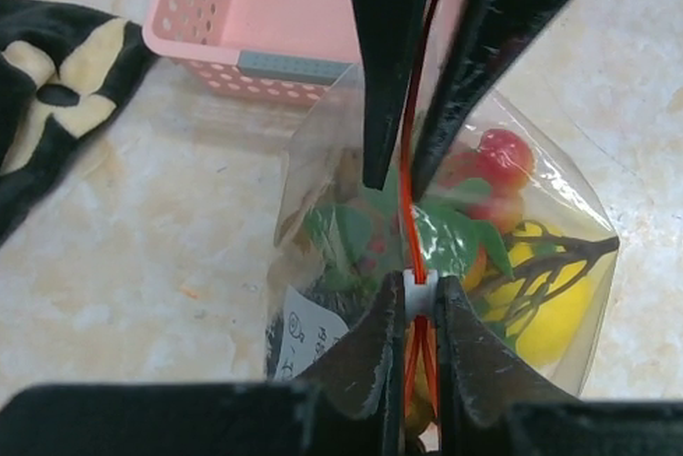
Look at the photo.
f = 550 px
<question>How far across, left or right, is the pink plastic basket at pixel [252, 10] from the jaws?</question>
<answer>Left 13.9 centimetres</answer>
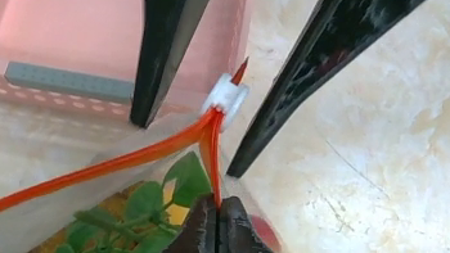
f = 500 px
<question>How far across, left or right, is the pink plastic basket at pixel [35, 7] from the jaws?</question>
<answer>Left 15.7 centimetres</answer>
